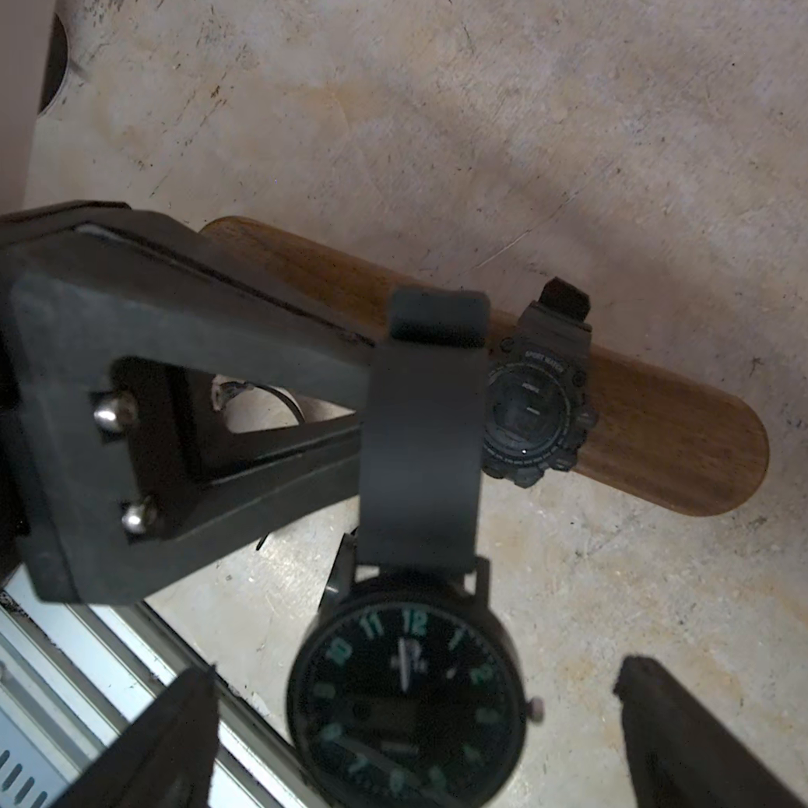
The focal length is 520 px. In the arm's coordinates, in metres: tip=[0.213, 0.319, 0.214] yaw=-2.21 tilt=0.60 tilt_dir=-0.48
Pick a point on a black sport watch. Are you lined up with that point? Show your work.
Black sport watch: at (540, 419)
Going straight down, the gripper lands at: (416, 708)
Error right in the image ≈ 0.036 m
Error up in the image ≈ 0.060 m
Image right, in the arm's axes = (cos(yaw), sin(yaw)) = (cos(-2.21), sin(-2.21)) = (-0.597, -0.803)
Image up, in the arm's axes = (-sin(yaw), cos(yaw)) = (0.803, -0.597)
Move = error right · image right + error up · image up = 0.036 · (-0.597, -0.803) + 0.060 · (0.803, -0.597) = (0.027, -0.065) m
Target = tip + move = (0.213, 0.319) + (0.027, -0.065) = (0.240, 0.254) m
Length of the move = √(0.027² + (-0.065)²) = 0.070 m
Lined up (within 0.02 m)? 0.070 ≥ 0.02, so no
